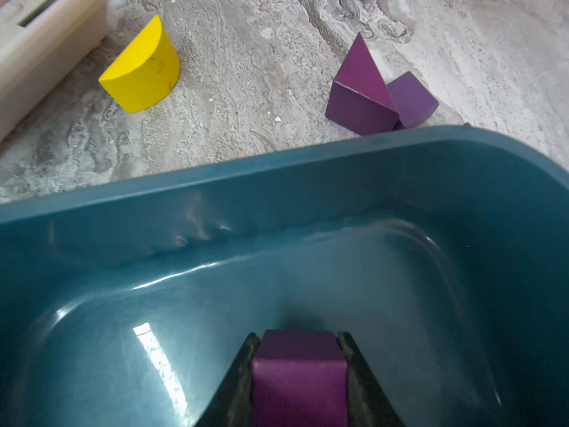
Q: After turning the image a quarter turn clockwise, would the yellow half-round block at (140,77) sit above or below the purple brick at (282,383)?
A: above
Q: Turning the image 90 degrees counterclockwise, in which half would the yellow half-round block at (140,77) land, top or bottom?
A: bottom
